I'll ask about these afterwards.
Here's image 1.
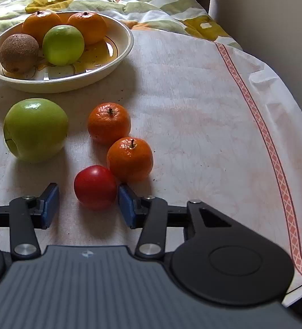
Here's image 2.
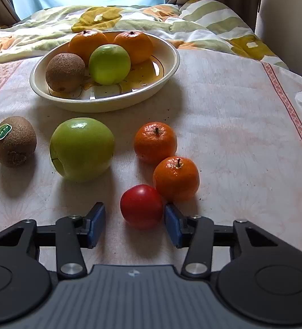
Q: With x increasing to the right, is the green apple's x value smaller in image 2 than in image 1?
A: no
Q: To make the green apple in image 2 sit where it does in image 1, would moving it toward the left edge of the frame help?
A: yes
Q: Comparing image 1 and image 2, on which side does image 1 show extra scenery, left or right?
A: right
